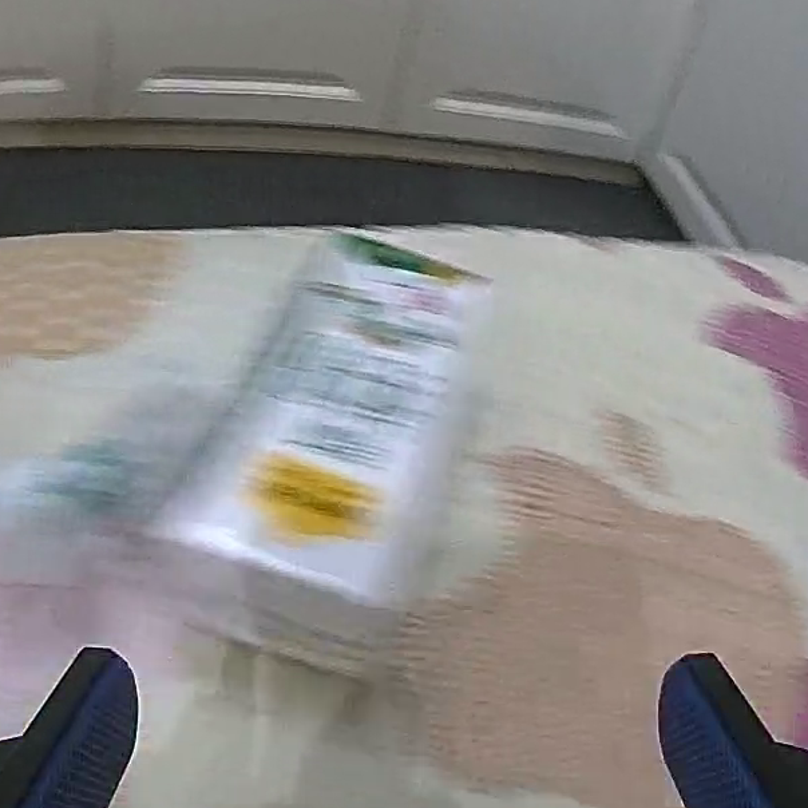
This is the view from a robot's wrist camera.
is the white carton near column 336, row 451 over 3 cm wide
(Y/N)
Y
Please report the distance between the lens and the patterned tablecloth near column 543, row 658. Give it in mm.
Around 209 mm.
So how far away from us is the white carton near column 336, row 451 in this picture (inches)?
The white carton near column 336, row 451 sits about 7.4 in away.
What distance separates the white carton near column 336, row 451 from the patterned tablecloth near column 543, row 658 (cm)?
Best guess: 7.8 cm.
